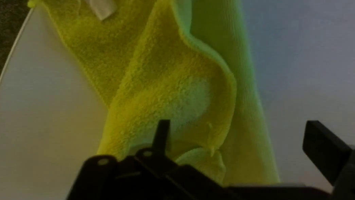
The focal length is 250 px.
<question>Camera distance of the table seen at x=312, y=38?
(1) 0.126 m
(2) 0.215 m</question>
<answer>(2) 0.215 m</answer>
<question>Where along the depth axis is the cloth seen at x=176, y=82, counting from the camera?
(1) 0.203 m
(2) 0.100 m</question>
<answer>(1) 0.203 m</answer>
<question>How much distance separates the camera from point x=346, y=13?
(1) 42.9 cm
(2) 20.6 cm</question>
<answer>(2) 20.6 cm</answer>
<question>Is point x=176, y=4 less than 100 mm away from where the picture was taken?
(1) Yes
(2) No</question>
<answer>(2) No</answer>
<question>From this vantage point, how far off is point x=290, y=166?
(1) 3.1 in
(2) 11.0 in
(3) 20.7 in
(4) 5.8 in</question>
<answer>(2) 11.0 in</answer>
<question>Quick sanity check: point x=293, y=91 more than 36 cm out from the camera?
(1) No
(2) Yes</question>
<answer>(1) No</answer>
